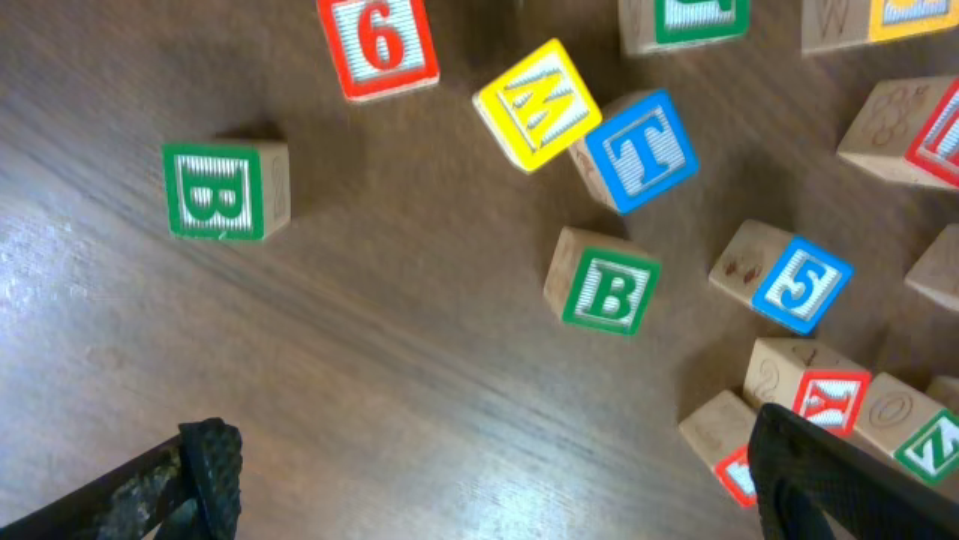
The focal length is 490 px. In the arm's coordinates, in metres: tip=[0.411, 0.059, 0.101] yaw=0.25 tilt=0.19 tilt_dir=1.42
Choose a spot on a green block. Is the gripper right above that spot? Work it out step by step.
Green block: at (228, 177)
Spot straight below the gripper: (457, 279)
Offset right in the picture ≈ -0.074 m
Offset up in the picture ≈ 0.044 m
Picture right, in the arm's axes = (cos(yaw), sin(yaw)) = (cos(0.25), sin(0.25)) = (0.969, 0.247)
Picture up, in the arm's axes = (-sin(yaw), cos(yaw)) = (-0.247, 0.969)
Move = offset right * picture right + offset up * picture up = -0.074 * (0.969, 0.247) + 0.044 * (-0.247, 0.969) = (-0.083, 0.024) m
New position = tip + move = (0.411, 0.059) + (-0.083, 0.024) = (0.328, 0.083) m
Length of the move = sqrt((-0.083)^2 + 0.024^2) = 0.086 m
Lined up (within 0.02 m)? 0.086 >= 0.02, so no
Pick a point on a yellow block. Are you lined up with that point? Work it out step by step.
Yellow block: at (537, 107)
Spot straight below the gripper: (457, 279)
Offset right in the picture ≈ 0.023 m
Offset up in the picture ≈ 0.066 m
Picture right, in the arm's axes = (cos(yaw), sin(yaw)) = (cos(0.25), sin(0.25)) = (0.969, 0.247)
Picture up, in the arm's axes = (-sin(yaw), cos(yaw)) = (-0.247, 0.969)
Move = offset right * picture right + offset up * picture up = 0.023 * (0.969, 0.247) + 0.066 * (-0.247, 0.969) = (0.006, 0.070) m
New position = tip + move = (0.411, 0.059) + (0.006, 0.070) = (0.417, 0.129) m
Length of the move = sqrt(0.006^2 + 0.070^2) = 0.070 m
Lined up (within 0.02 m)? 0.070 >= 0.02, so no
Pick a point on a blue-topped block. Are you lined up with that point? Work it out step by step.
Blue-topped block: at (634, 158)
Spot straight below the gripper: (457, 279)
Offset right in the picture ≈ 0.057 m
Offset up in the picture ≈ 0.052 m
Picture right, in the arm's axes = (cos(yaw), sin(yaw)) = (cos(0.25), sin(0.25)) = (0.969, 0.247)
Picture up, in the arm's axes = (-sin(yaw), cos(yaw)) = (-0.247, 0.969)
Move = offset right * picture right + offset up * picture up = 0.057 * (0.969, 0.247) + 0.052 * (-0.247, 0.969) = (0.042, 0.064) m
New position = tip + move = (0.411, 0.059) + (0.042, 0.064) = (0.453, 0.123) m
Length of the move = sqrt(0.042^2 + 0.064^2) = 0.077 m
Lined up (within 0.02 m)? 0.077 >= 0.02, so no
